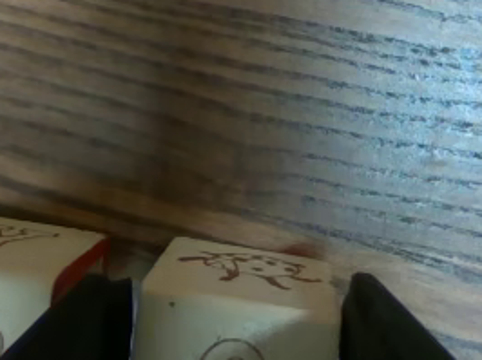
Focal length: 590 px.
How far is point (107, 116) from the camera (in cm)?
12.0
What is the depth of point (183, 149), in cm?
11.8
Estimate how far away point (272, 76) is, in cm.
11.5
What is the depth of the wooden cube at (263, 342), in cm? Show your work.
Real span: about 3.0 cm
Edges: (136, 329), (338, 351)
Span in pixels = sqrt((338 - 136)^2 + (351 - 329)^2) = 203 px
Depth = focal length * real span / span in pixels = 590 * 3.0 / 203 = 8.7 cm
